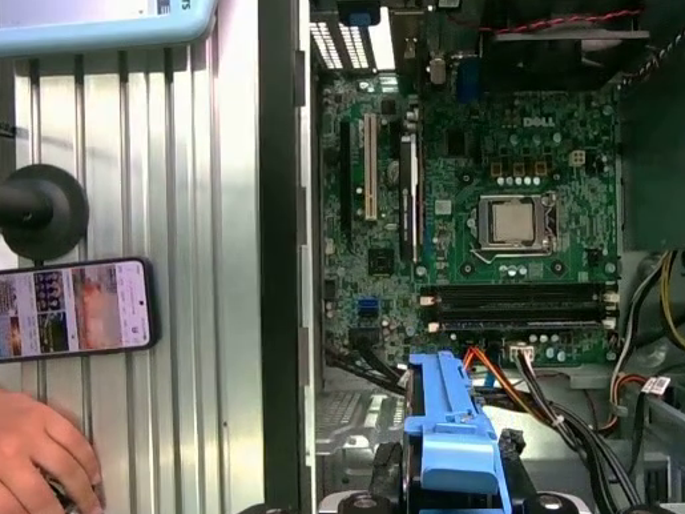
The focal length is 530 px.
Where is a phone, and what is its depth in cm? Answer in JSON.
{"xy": [85, 306], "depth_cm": 44.3}
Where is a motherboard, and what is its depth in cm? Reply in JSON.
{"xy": [472, 225], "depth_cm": 43.2}
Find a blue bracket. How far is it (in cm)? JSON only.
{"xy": [460, 456], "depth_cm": 12.4}
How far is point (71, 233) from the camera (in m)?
0.452
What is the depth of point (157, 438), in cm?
45.7
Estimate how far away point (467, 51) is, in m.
0.393
